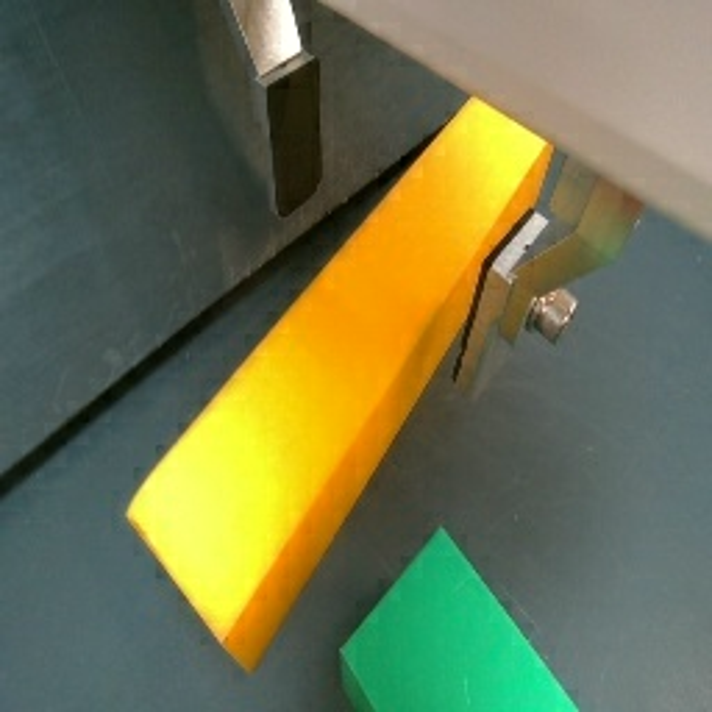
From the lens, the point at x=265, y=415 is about 0.120 m away.
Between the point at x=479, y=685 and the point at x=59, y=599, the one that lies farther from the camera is the point at x=59, y=599.
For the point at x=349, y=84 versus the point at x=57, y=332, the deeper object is the point at x=349, y=84.
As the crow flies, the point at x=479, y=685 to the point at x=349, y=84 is 0.171 m.
